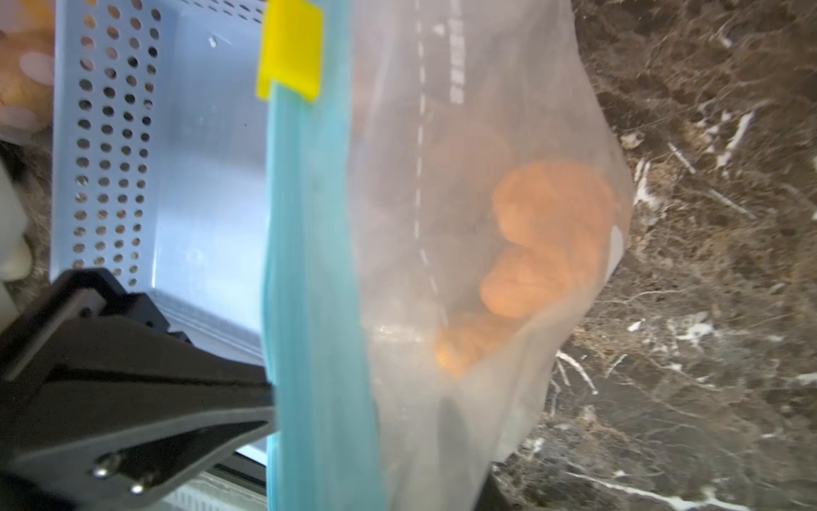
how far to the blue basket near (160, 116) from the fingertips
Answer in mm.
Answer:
Approximately 358 mm.
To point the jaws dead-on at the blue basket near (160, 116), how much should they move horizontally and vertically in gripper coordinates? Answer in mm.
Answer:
249 mm to the left, then 75 mm up.
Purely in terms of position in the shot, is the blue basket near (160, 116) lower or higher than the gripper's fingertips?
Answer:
Higher.
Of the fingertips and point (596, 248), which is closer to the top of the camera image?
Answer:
Point (596, 248).
